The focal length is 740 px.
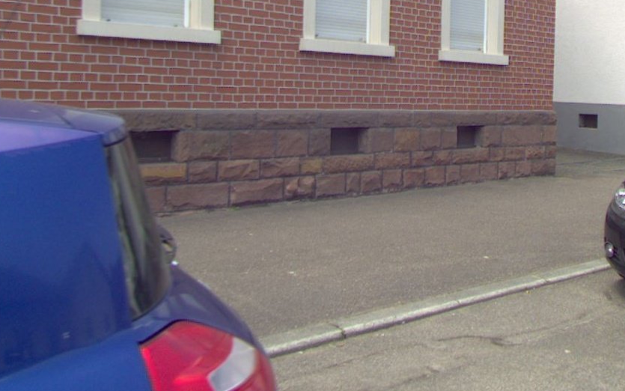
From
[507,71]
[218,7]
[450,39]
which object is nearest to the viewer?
[218,7]

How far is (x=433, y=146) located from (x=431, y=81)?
0.83 metres

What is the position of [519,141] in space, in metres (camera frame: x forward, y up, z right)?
(10.85, 0.75, 3.08)

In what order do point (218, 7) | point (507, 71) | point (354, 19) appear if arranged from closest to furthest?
point (218, 7)
point (354, 19)
point (507, 71)

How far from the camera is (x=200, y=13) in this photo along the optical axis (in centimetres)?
746

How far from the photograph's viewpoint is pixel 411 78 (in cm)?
937

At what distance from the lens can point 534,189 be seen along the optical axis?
9770 mm

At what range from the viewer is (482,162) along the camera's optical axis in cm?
1039

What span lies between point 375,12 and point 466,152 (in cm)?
238

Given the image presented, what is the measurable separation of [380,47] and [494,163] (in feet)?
9.04

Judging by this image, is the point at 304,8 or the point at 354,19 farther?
the point at 354,19

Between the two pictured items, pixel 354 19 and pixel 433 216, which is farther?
pixel 354 19

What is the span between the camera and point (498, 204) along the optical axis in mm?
8582

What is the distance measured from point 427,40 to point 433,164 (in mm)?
1574

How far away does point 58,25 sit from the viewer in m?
6.57

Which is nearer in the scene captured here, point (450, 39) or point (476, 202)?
point (476, 202)

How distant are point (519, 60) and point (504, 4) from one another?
877 millimetres

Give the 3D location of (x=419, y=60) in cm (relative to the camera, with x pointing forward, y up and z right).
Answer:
(944, 167, 139)

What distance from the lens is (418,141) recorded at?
9523mm

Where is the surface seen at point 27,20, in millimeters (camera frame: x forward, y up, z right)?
(6427, 1442, -2438)

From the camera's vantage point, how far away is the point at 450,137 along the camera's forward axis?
390 inches

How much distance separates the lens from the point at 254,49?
7.87 meters

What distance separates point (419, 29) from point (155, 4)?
362 centimetres
